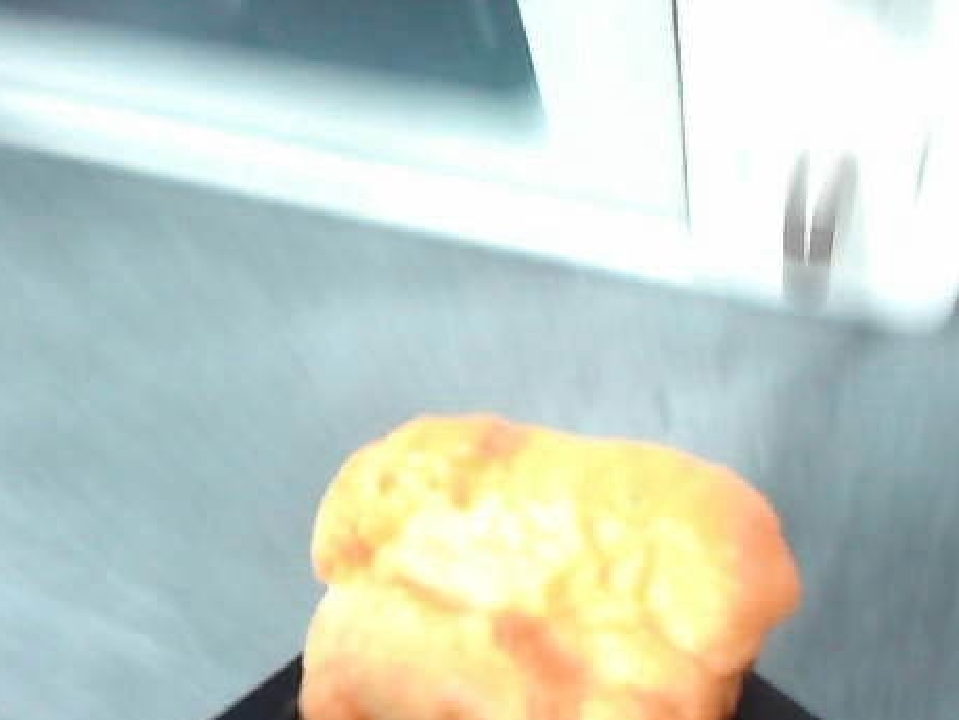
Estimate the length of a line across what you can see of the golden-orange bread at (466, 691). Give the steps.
Actual size ≈ 4.3 cm
Endpoints: (304, 676), (727, 717)
Size in pixels = √((727 − 304)² + (717 − 676)²) = 425 px
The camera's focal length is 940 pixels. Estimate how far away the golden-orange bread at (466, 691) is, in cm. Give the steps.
Distance from the camera = focal length × actual size / size in pixels = 940 × 4.3 / 425 = 9.5 cm
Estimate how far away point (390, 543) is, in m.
0.096
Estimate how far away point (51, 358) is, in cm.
33.6
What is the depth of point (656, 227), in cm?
23.8
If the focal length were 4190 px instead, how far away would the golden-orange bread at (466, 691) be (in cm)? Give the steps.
Distance from the camera = focal length × actual size / size in pixels = 4190 × 4.3 / 425 = 42.4 cm
